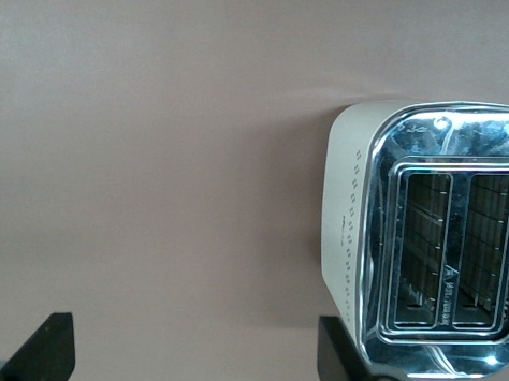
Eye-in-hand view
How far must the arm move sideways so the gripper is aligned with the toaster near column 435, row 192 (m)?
0.191 metres to the right
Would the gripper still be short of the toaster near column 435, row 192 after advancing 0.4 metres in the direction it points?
No
